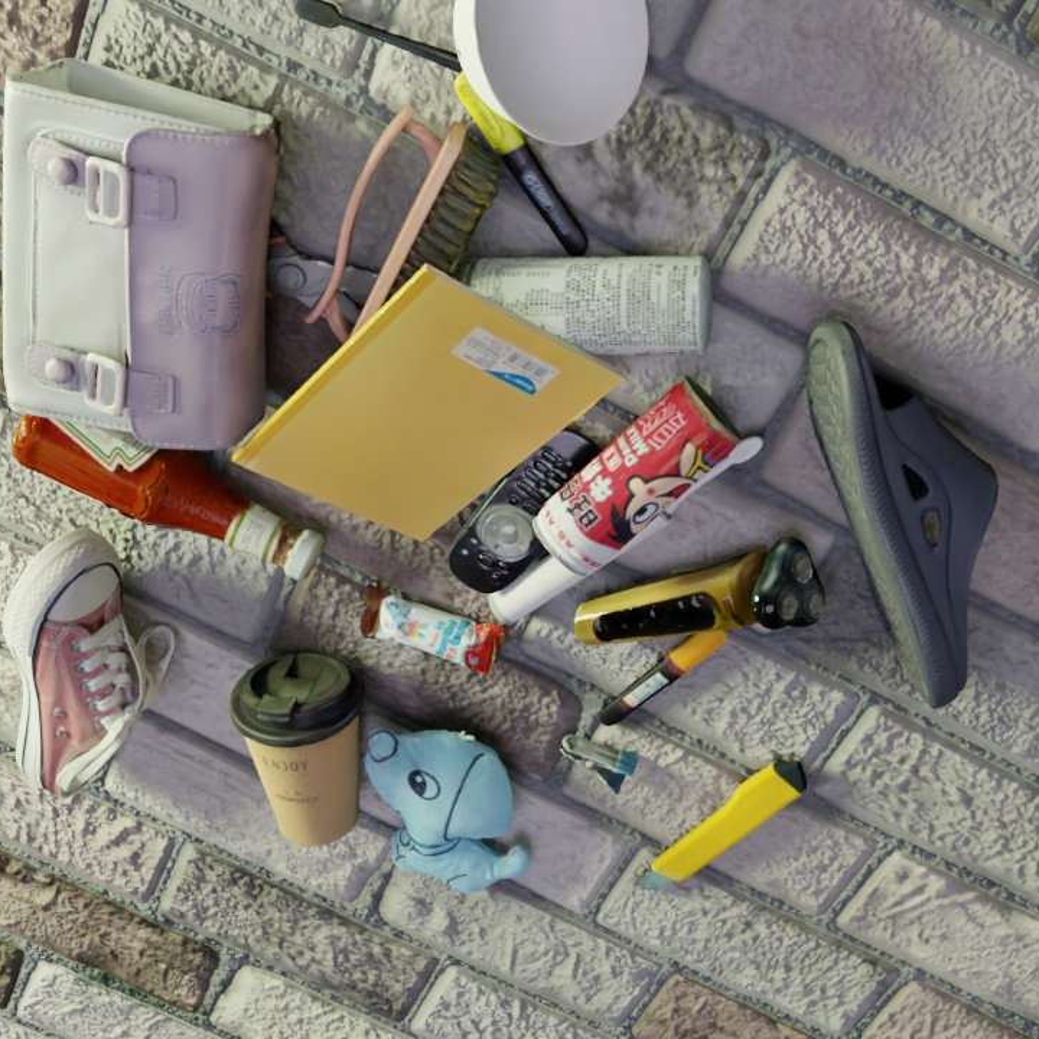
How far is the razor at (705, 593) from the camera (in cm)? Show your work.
Edges: (583, 642), (817, 568)
Real span across the view ≈ 16.1 cm
Span in pixels = sqrt((817 - 583)^2 + (642 - 568)^2) = 245 px
Focal length ≈ 1320 px
Depth = focal length * real span / span in pixels = 1320 * 16.1 / 245 = 86.7 cm
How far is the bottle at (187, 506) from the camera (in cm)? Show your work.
Edges: (13, 429), (322, 547)
Real span across the view ≈ 22.0 cm
Span in pixels = sqrt((322 - 13)^2 + (547 - 429)^2) = 331 px
Depth = focal length * real span / span in pixels = 1320 * 22.0 / 331 = 87.7 cm
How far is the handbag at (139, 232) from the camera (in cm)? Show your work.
Edges: (139, 76), (141, 442)
Real span across the view ≈ 21.4 cm
Span in pixels = sqrt((141 - 139)^2 + (442 - 76)^2) = 366 px
Depth = focal length * real span / span in pixels = 1320 * 21.4 / 366 = 77.2 cm
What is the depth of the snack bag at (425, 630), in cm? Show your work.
Edges: (364, 607), (497, 652)
Real span across the view ≈ 9.8 cm
Span in pixels = sqrt((497 - 364)^2 + (652 - 607)^2) = 140 px
Depth = focal length * real span / span in pixels = 1320 * 9.8 / 140 = 92.4 cm
